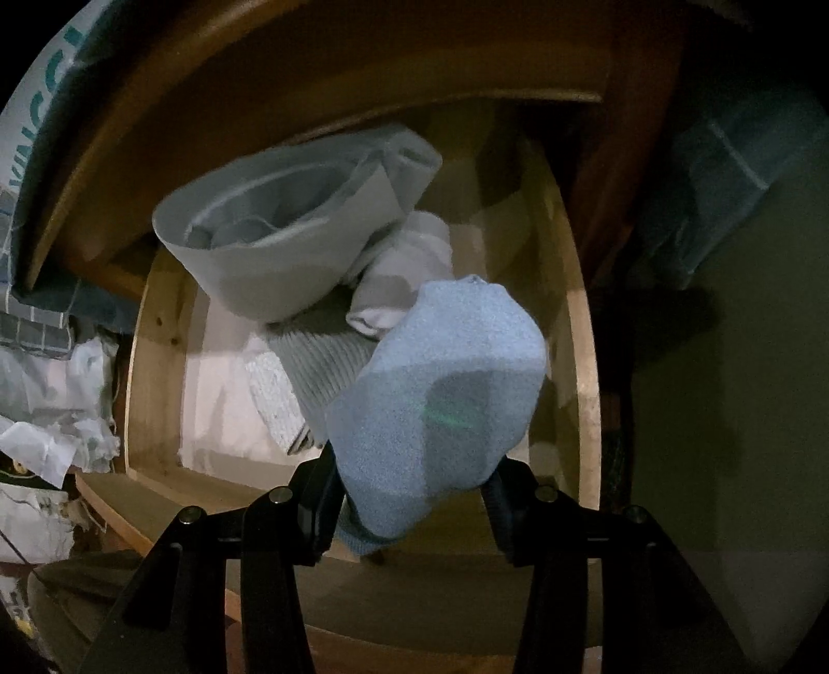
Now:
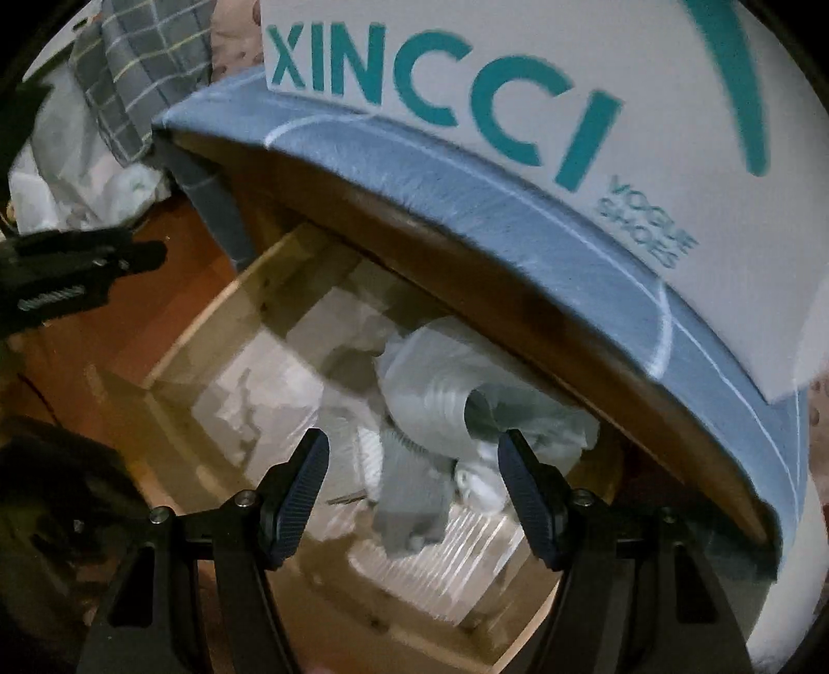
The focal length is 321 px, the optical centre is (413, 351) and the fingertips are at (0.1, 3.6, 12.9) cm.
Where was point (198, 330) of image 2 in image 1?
[131, 394]
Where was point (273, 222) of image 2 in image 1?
[131, 275]
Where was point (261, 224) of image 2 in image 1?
[131, 285]
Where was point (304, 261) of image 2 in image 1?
[179, 281]
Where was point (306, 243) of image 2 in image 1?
[167, 266]
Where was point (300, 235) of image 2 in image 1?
[158, 265]
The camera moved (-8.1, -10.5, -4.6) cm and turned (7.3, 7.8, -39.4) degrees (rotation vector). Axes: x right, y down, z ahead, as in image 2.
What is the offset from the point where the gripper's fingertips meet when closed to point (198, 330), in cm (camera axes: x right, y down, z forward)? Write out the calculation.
Match in image 1: (131, 394)
Lens distortion: too large to triangulate
Depth by eye ≈ 22.6 cm
Right of the camera ≈ -18.1 cm
Down from the camera ≈ -1.8 cm
Offset = (right, down, depth) - fingertips = (-18.1, -1.8, 22.6) - (0.1, 3.6, 12.9) = (-18.2, -5.4, 9.7) cm
Between the fingers? no
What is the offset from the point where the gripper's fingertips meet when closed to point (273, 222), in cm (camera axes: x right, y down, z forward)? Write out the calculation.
Match in image 1: (131, 275)
Lens distortion: too large to triangulate
Depth by eye ≈ 25.8 cm
Right of the camera ≈ -12.9 cm
Down from the camera ≈ -11.9 cm
Offset = (right, down, depth) - fingertips = (-12.9, -11.9, 25.8) - (0.1, 3.6, 12.9) = (-13.0, -15.5, 12.9) cm
Between the fingers? no
